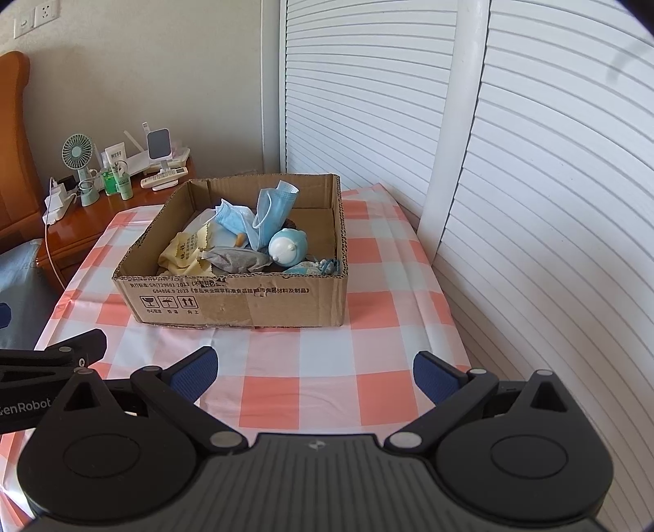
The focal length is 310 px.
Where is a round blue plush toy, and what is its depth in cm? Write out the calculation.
Location: (287, 248)
Edge pixels: (268, 244), (307, 251)
Size in the image = sqrt((307 - 268)^2 + (251 - 244)^2) = 40 px
Real size ≈ 4.6 cm
Depth = focal length * real size / size in the image = 310 * 4.6 / 40 = 35.6 cm
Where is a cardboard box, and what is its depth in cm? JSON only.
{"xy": [244, 300], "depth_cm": 29.6}
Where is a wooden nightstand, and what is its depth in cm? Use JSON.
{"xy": [76, 233], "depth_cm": 57.1}
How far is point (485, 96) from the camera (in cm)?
28.1
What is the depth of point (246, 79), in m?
0.853
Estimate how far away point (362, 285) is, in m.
0.383
